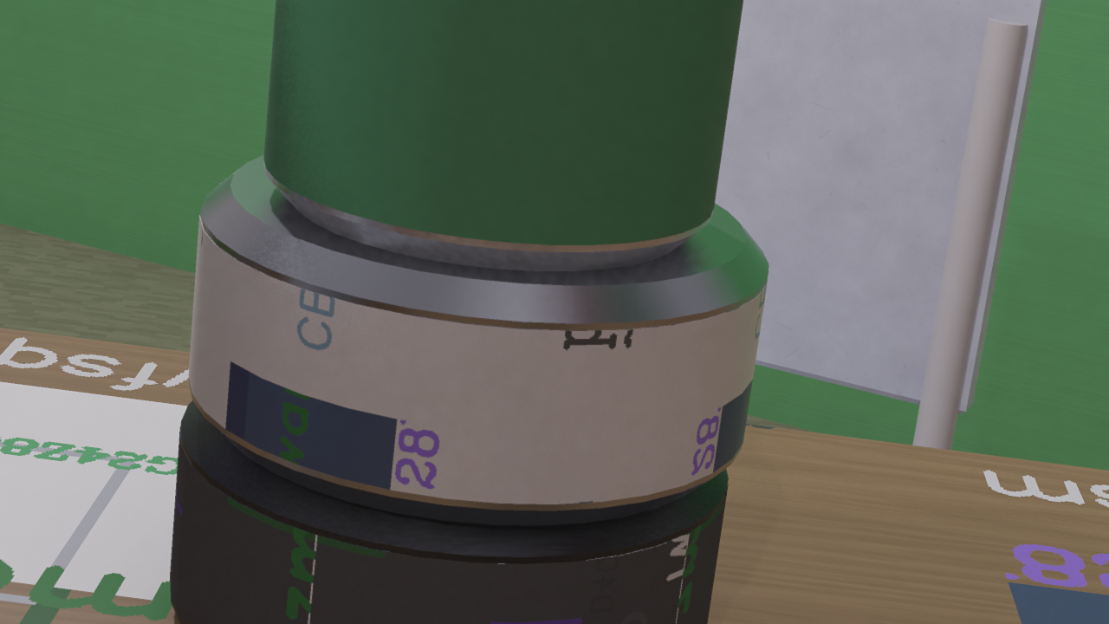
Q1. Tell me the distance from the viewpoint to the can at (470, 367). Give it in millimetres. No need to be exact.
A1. 294 mm

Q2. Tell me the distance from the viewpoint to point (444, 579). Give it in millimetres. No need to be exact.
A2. 306 mm

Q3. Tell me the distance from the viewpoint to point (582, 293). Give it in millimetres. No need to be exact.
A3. 297 mm

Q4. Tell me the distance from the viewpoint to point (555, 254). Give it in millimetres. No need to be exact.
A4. 298 mm

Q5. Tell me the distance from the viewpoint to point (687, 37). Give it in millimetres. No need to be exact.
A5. 297 mm

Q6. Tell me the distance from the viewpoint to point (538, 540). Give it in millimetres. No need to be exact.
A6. 309 mm

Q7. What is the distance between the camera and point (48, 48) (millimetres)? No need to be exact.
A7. 3480 mm

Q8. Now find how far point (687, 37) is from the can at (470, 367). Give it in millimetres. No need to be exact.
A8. 53 mm

